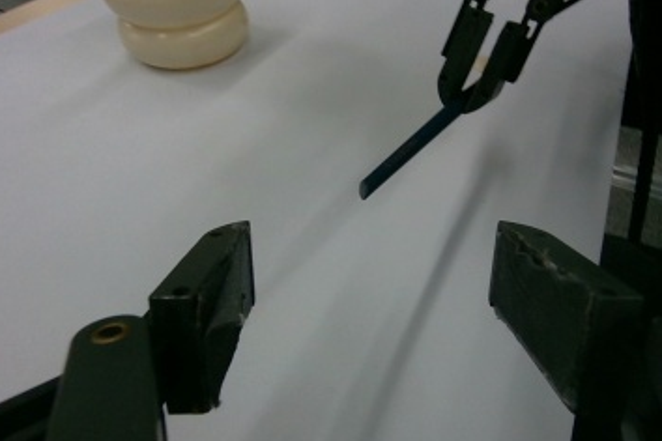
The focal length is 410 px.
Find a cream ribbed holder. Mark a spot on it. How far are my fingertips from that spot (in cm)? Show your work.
Where the fingertips would meet: at (374, 247), depth ≈ 11.4 cm
Cream ribbed holder: at (182, 30), depth ≈ 29.6 cm
Forward = object depth − fingertip depth = 29.6 − 11.4 = 18.2 cm
Right of the fingertips ≈ -12.6 cm
Down from the fingertips ≈ -14.7 cm
Distance = √(forward² + right² + down²) = √(18.2² + (-12.6)² + (-14.7)²) = 26.6 cm
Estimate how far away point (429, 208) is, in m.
0.234
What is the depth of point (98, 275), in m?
0.205
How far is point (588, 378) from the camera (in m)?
0.068
